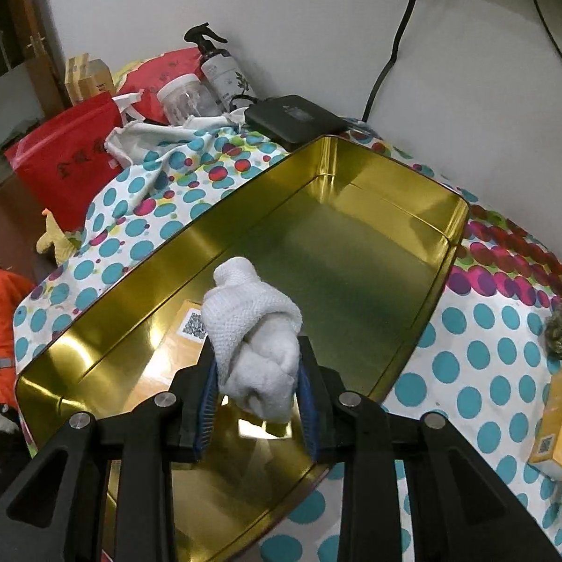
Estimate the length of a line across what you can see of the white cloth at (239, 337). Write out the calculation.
Physical size ≈ 3.3 cm
Edge pixels: (208, 335), (297, 342)
Size in pixels = √((297 − 208)² + (342 − 335)²) = 89 px
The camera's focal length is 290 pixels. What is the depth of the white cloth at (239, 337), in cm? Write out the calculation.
Distance = focal length × physical size ÷ size in pixels = 290 × 3.3 ÷ 89 = 10.8 cm
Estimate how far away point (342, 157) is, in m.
0.257
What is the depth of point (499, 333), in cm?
17.1
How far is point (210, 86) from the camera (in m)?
0.377
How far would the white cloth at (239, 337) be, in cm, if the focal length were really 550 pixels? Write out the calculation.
Distance = focal length × physical size ÷ size in pixels = 550 × 3.3 ÷ 89 = 20.4 cm
